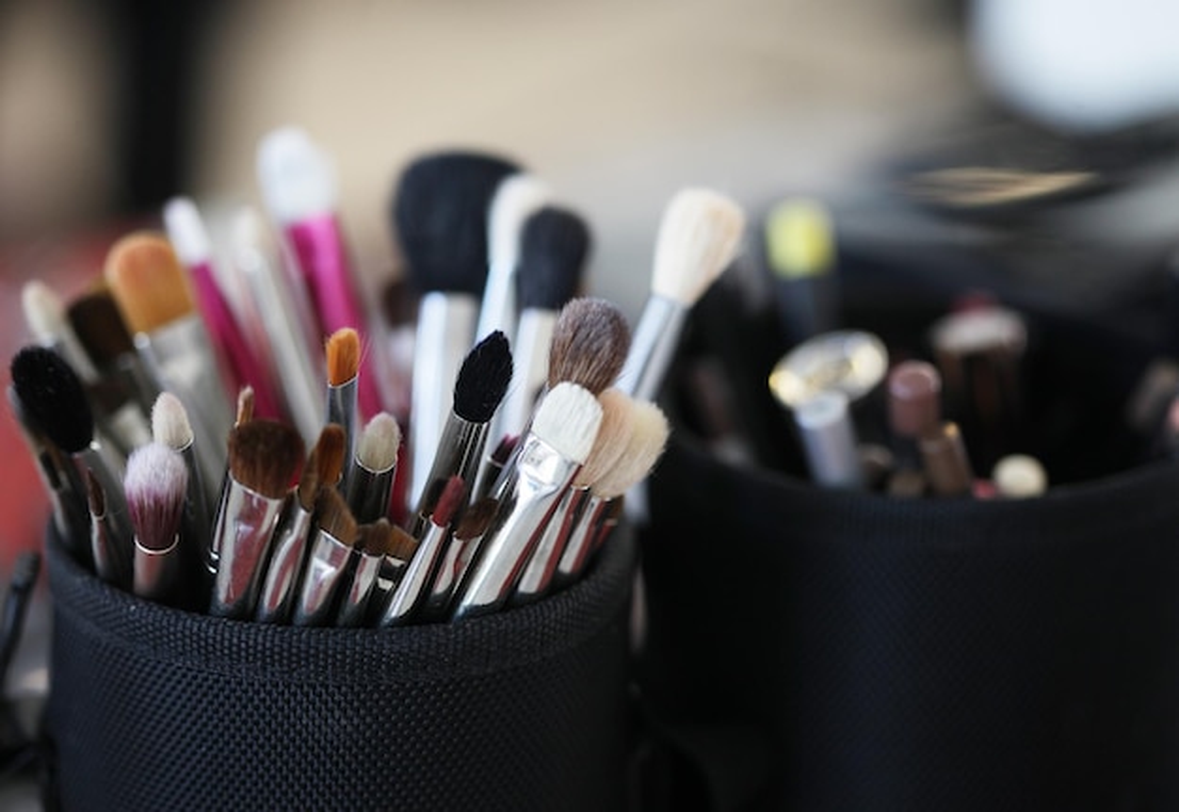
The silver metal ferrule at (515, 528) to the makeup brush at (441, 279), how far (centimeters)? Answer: About 8.8 centimeters
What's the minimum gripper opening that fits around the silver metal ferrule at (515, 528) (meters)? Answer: About 0.009 meters
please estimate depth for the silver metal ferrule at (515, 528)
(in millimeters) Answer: About 373 millimeters
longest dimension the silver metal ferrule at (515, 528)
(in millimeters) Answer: About 33 millimeters
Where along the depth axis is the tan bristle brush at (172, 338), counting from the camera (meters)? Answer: About 0.417 meters
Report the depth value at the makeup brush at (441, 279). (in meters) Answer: About 0.445 meters
